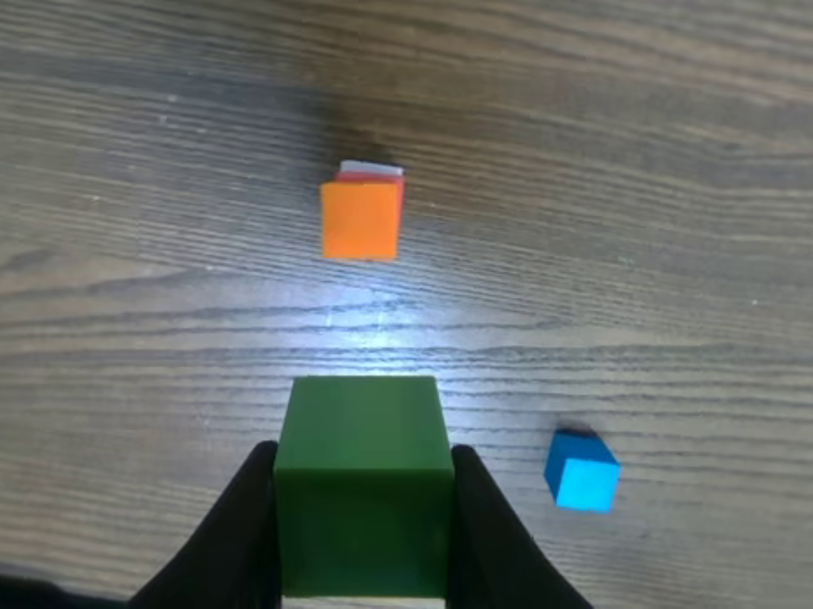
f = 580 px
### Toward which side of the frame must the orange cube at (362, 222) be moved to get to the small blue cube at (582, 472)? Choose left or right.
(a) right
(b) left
a

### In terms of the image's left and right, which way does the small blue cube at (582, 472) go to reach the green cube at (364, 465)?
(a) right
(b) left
b

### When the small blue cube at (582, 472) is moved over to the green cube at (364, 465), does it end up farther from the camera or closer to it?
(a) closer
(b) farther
a

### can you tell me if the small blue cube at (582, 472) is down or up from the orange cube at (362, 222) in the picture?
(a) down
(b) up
a

